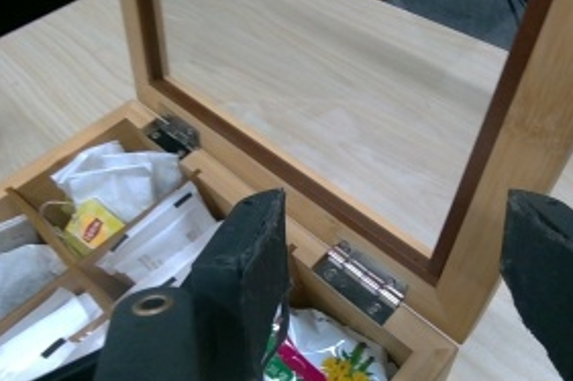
Input: With one ping from a sonar on the camera, would it pick up the echo off the hinge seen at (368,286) after the one off the lid?
Output: no
Input: Sorting items by how far they are from the camera, closest first, does the hinge come after the lid?
Output: no
Input: Reading the photo as a north-up map, which of the hinge or the lid would you reach first when walking in from its southern edge?
Output: the hinge
